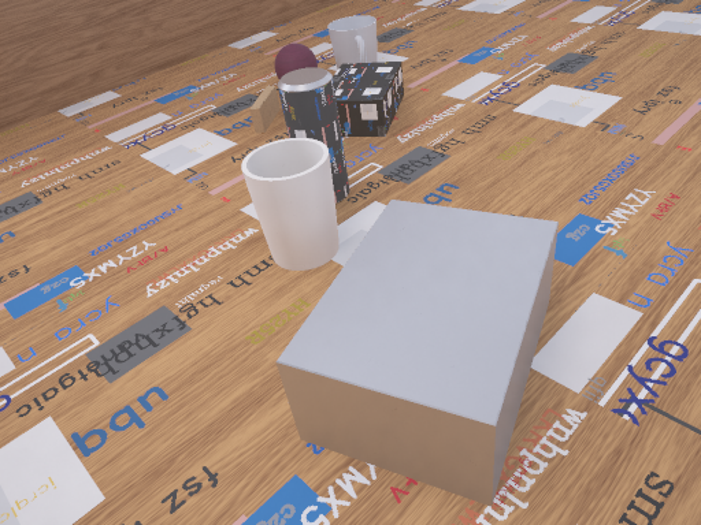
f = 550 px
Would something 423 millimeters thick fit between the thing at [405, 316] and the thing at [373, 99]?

No

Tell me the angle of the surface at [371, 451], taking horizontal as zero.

90 degrees

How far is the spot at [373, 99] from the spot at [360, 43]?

191 millimeters

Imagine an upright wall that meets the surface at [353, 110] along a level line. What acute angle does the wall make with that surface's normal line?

90 degrees

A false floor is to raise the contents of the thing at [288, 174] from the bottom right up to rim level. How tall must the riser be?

96 millimeters

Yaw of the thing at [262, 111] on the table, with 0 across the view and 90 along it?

80 degrees

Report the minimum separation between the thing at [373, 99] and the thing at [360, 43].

46 millimeters

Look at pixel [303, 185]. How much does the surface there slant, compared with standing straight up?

2 degrees

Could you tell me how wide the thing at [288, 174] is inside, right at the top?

67 millimeters

